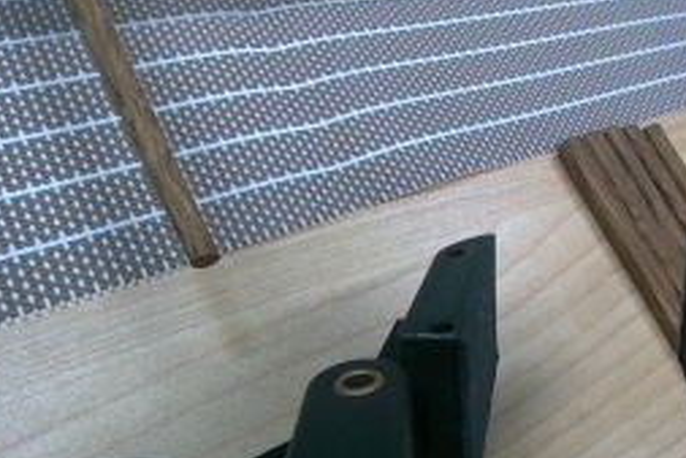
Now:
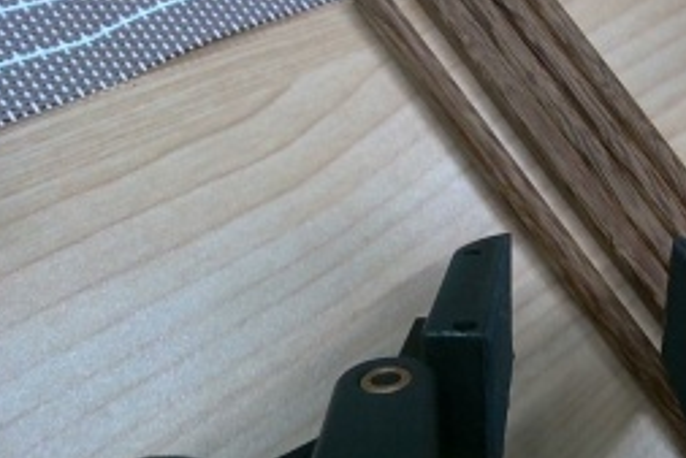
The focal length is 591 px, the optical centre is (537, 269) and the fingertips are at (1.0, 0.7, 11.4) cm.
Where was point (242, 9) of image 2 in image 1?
[461, 157]
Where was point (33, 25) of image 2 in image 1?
[299, 148]
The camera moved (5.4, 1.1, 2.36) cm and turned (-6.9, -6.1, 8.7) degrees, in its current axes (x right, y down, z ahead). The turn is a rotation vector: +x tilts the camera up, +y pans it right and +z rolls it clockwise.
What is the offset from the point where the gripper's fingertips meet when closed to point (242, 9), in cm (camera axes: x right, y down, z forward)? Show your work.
In image 1: (461, 157)
Lens distortion: small
Corrected for the turn = (461, 157) rotated by (6.9, 6.1, -8.7) degrees = (501, 91)
Shift in x = 501 - 242 = 259 px
Pixels from centre = 501 - 537 = -36 px
Depth = (focal length * move right - pixels from centre * move ahead) / shift = (591 * 5.4 - (-36) * 2.36) / 259 = (3191.4 - (-84.96)) / 259 = 3276.36 / 259 = 12.7 cm
Right of the camera = (x - centre x) * depth / focal length = (242 - 537) * 12.7 / 591 = -6.3 cm
Down from the camera = (y - centre y) * depth / focal length = (9 - 269) * 12.7 / 591 = -5.6 cm
From the fingertips = (right, down, depth) - fingertips = (-6.3, -5.6, 12.7) - (1.0, 0.7, 11.4) = (-7.3, -6.3, 1.3) cm
Would the fingertips close on that exact spot? no
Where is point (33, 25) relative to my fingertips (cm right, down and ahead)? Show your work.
In image 1: (299, 148)
Lens distortion: small
Corrected for the turn = (299, 148) rotated by (6.9, 6.1, -8.7) degrees = (343, 111)
Shift in x = 343 - 33 = 310 px
Pixels from centre = 343 - 537 = -194 px
Depth = (focal length * move right - pixels from centre * move ahead) / shift = (591 * 5.4 - (-194) * 2.36) / 310 = (3191.4 - (-457.84)) / 310 = 3649.24 / 310 = 11.8 cm
Right of the camera = (x - centre x) * depth / focal length = (33 - 537) * 11.8 / 591 = -10.1 cm
Down from the camera = (y - centre y) * depth / focal length = (25 - 269) * 11.8 / 591 = -4.9 cm
From the fingertips = (right, down, depth) - fingertips = (-10.1, -4.9, 11.8) - (1.0, 0.7, 11.4) = (-11.1, -5.6, 0.4) cm
Would the fingertips close on that exact spot? no
